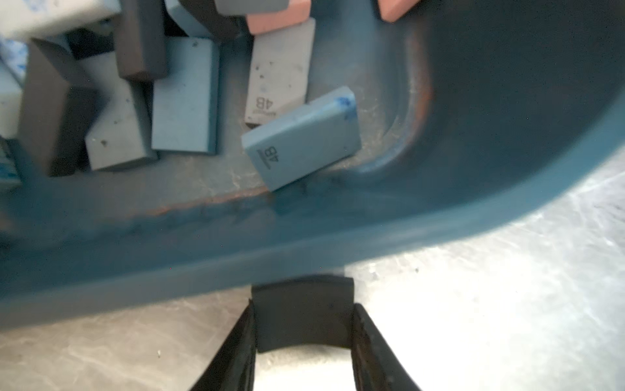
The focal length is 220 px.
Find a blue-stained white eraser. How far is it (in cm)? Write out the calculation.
Position in the image: (313, 136)
Edges: (254, 165), (357, 115)
Size in the image = √((357 − 254)² + (165 − 115)²) = 114 px
True size ≈ 4.3 cm
Depth = focal length × true size / size in the image = 220 × 4.3 / 114 = 8.3 cm
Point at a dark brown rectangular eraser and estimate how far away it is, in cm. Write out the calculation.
Position in the image: (59, 94)
Edges: (48, 175), (65, 50)
Size in the image = √((65 − 48)² + (175 − 50)²) = 126 px
True size ≈ 4.9 cm
Depth = focal length × true size / size in the image = 220 × 4.9 / 126 = 8.6 cm
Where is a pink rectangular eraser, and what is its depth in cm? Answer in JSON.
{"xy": [261, 22], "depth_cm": 8.3}
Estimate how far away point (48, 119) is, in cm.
8.5
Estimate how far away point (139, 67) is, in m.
0.081
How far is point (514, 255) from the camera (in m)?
0.102
